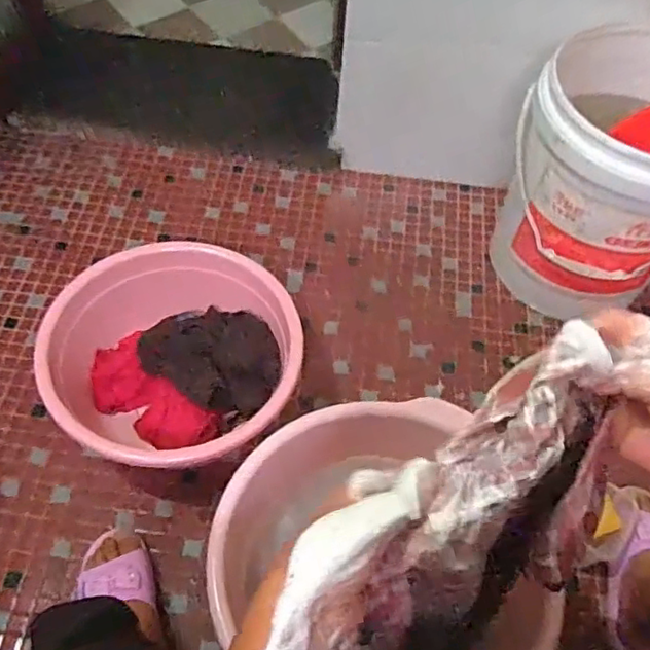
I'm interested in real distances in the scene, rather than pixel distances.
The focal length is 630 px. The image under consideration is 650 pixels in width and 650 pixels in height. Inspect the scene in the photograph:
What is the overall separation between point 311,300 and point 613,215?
1.540 feet

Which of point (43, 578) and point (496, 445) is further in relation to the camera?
point (43, 578)

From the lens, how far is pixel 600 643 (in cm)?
76.7

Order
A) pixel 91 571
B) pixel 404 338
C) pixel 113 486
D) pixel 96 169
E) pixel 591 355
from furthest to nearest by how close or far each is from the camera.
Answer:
pixel 96 169 > pixel 404 338 > pixel 113 486 > pixel 91 571 > pixel 591 355

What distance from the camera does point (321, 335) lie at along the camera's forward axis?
3.403 feet

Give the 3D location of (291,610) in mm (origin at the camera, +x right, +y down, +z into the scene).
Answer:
(-18, 151, 318)

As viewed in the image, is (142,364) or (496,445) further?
(142,364)

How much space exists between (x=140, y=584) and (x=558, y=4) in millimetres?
1039

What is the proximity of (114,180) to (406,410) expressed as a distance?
782mm

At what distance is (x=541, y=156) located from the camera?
93.1 centimetres

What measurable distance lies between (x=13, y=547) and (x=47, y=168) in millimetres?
722

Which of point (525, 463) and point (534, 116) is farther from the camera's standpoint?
point (534, 116)

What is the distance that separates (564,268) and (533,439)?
70.1cm

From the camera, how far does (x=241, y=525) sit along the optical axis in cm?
63.9

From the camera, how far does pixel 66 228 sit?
113.5 centimetres

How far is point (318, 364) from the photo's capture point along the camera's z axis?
1004 mm

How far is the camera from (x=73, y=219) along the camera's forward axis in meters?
1.147

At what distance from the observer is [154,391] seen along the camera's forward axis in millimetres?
900

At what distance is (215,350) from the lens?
91.2 cm

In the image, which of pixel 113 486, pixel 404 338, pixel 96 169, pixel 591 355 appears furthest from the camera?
pixel 96 169

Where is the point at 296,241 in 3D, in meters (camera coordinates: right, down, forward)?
(-0.051, -0.146, 1.133)

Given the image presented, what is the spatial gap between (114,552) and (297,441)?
31.7 cm

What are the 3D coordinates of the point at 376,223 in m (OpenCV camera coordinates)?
(0.094, -0.183, 1.179)
